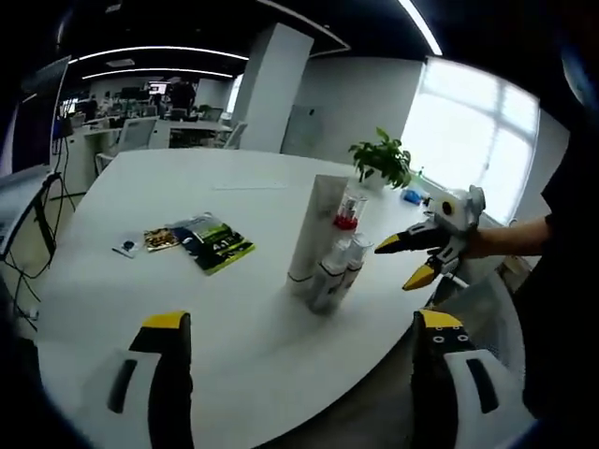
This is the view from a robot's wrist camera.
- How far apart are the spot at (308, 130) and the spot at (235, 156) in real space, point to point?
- 2835 mm
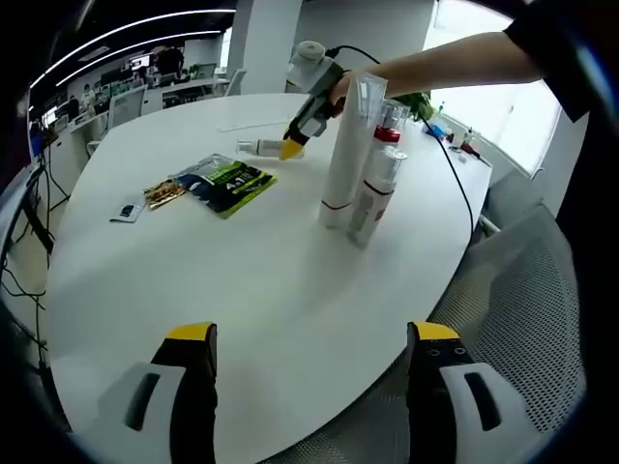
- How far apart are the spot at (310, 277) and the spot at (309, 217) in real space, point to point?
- 92 mm
